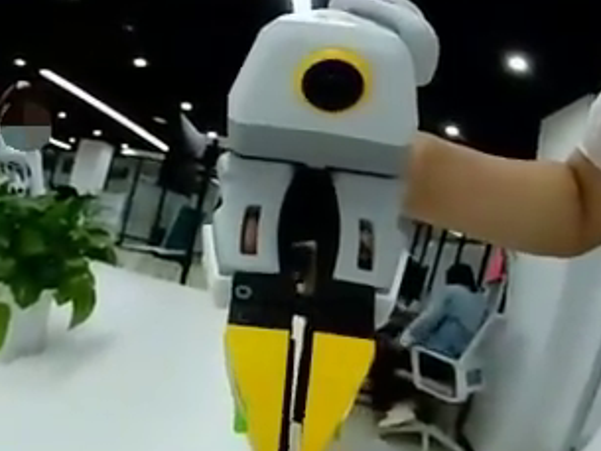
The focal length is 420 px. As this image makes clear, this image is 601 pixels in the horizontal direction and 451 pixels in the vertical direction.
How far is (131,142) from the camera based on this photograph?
568.8 cm

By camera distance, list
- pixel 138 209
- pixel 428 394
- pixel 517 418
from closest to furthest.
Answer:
pixel 517 418, pixel 428 394, pixel 138 209

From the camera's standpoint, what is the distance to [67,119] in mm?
5253

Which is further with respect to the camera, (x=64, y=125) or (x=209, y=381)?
(x=64, y=125)

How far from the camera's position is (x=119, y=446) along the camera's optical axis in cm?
43.1

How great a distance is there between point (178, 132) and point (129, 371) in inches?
64.16

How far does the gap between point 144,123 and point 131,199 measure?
3.610ft

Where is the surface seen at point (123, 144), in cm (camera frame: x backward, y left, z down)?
(-565.6, 254.5, -128.2)

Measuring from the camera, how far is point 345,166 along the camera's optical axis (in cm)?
18.0

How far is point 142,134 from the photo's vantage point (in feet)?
17.959

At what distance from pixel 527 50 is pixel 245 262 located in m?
3.321

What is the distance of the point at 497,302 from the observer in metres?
2.496

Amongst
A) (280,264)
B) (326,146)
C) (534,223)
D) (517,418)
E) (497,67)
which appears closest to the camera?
(280,264)

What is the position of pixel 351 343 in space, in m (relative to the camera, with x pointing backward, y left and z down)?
(-0.127, -0.016, 0.037)

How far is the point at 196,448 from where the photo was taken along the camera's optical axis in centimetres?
48.8

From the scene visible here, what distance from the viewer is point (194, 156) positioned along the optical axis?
2.199m

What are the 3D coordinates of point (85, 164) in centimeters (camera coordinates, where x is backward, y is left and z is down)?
(-522.8, 293.7, -97.8)

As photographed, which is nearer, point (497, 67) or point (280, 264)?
point (280, 264)

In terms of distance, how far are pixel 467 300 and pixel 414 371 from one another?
0.569m

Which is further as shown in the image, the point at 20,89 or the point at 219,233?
the point at 20,89

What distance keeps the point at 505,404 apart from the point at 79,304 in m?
2.503

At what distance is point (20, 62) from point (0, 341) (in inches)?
205.57

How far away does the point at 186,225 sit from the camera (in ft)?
7.094
